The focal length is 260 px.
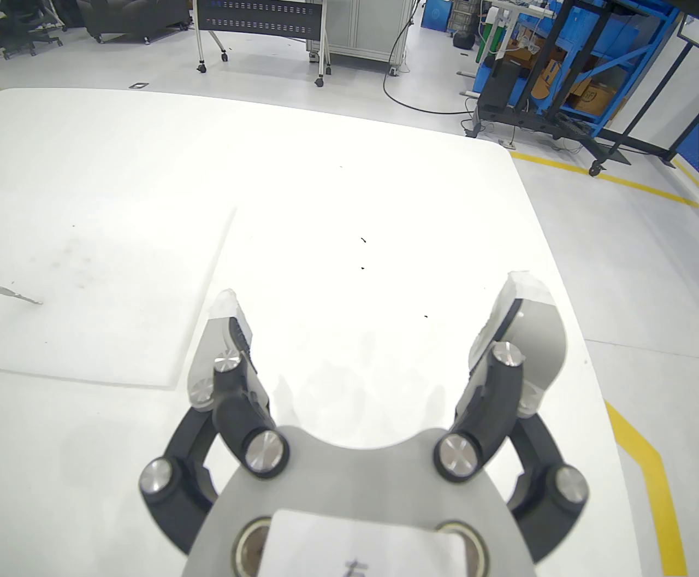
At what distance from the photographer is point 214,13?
6.655 feet

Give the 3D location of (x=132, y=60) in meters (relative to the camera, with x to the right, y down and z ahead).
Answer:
(-2.326, -2.289, 2.424)

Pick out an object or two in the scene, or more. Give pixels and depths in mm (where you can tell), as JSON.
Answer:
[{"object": "thin white sheet", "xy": [108, 305], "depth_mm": 208}, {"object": "key", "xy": [11, 293]}]

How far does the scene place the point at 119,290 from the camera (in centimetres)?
21.6

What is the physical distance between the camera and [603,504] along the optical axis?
0.171 meters

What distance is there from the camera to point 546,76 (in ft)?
7.014

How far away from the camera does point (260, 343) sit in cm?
20.8

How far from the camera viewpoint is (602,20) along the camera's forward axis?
4.467 feet

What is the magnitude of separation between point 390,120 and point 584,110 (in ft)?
5.431

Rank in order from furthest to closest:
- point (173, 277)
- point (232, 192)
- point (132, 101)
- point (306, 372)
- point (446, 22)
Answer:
point (446, 22) → point (132, 101) → point (232, 192) → point (173, 277) → point (306, 372)

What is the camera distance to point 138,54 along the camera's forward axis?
2.539 m

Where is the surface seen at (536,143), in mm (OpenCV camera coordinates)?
(1483, -1089, 2039)

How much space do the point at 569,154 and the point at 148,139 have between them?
274.4cm

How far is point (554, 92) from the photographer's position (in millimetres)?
2075

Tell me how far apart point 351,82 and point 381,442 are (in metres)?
3.104

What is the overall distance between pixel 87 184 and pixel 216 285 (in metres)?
0.244

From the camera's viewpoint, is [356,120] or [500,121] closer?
[356,120]

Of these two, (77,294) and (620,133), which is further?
(620,133)
